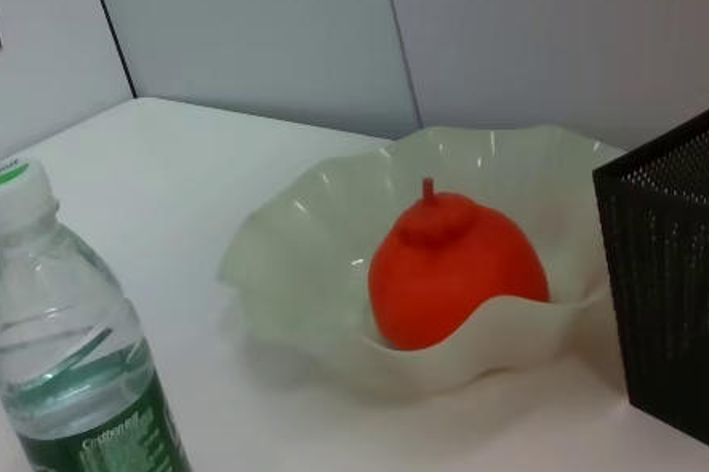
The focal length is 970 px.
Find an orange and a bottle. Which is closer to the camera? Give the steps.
Orange: pixel (456, 266), depth ≈ 45.4 cm
Bottle: pixel (88, 389), depth ≈ 36.0 cm
Depths: 36.0 < 45.4
Closer: bottle
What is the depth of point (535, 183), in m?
0.545
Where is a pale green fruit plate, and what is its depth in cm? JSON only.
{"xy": [296, 260], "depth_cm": 54.7}
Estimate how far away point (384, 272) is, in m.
0.474
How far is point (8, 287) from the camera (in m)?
0.357
